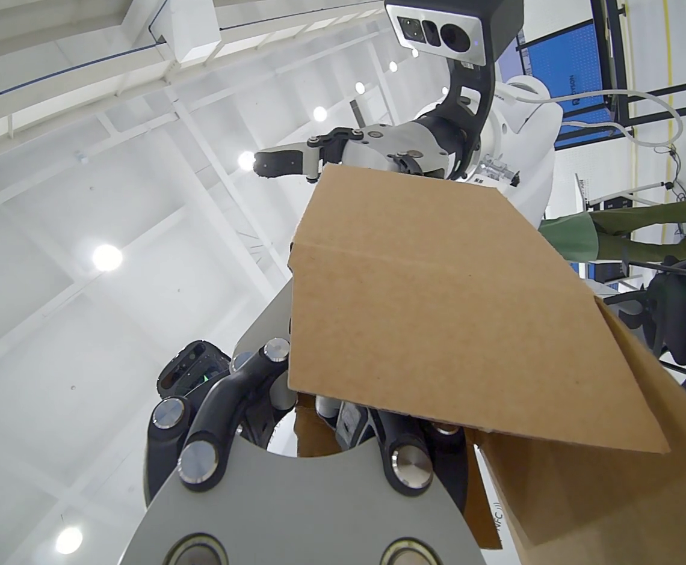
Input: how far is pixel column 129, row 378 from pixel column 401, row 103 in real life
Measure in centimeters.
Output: Approximately 556.1 centimeters.
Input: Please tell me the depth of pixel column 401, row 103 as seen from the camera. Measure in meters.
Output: Close to 4.847 meters.
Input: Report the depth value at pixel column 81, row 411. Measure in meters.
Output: 2.503 meters, roughly.
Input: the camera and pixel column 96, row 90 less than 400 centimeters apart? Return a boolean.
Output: True
